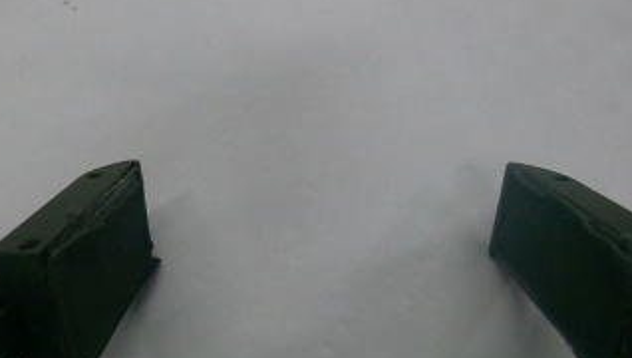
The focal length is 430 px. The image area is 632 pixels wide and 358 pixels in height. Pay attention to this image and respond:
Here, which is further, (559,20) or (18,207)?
(559,20)

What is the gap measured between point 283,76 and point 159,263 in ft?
0.205

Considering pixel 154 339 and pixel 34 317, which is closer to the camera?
pixel 34 317

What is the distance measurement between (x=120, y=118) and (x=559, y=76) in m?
0.128

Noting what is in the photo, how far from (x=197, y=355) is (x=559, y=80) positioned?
0.126 meters

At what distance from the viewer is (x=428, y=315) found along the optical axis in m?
0.099

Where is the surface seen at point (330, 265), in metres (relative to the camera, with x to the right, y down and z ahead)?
(0.003, 0.021, 0.103)

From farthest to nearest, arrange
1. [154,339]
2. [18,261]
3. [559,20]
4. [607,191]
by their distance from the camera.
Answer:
[559,20]
[607,191]
[154,339]
[18,261]

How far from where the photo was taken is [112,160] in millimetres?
111

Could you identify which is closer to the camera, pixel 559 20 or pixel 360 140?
pixel 360 140

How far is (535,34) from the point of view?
0.140 metres

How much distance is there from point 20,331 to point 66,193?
2.4cm

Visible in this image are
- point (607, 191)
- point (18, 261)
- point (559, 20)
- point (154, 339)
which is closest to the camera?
point (18, 261)

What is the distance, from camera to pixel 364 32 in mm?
136

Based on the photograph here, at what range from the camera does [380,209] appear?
0.110 m

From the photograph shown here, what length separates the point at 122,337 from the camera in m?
0.092

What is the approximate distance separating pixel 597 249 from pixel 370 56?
8.5 centimetres

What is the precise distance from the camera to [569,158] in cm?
12.1

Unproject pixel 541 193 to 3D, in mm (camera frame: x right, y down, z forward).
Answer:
(40, 3, 78)

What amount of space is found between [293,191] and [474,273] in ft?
0.158

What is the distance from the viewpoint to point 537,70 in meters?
0.134

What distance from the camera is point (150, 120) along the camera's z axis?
4.59 inches

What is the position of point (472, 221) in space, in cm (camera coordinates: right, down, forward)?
(3.9, 1.1, 11.0)
